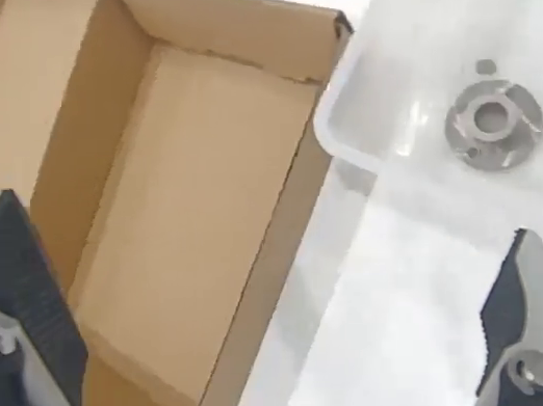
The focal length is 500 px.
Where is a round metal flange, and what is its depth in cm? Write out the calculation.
Pixel: (493, 120)
Opposite edges: (460, 158), (527, 92)
Size in the image = sqrt((527 - 460)**2 + (158 - 92)**2) = 94 px
True size ~ 5.3 cm
Depth = focal length * true size / size in the image = 500 * 5.3 / 94 = 28.2 cm
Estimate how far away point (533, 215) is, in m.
0.286
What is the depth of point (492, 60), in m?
0.302
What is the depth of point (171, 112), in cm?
41.9
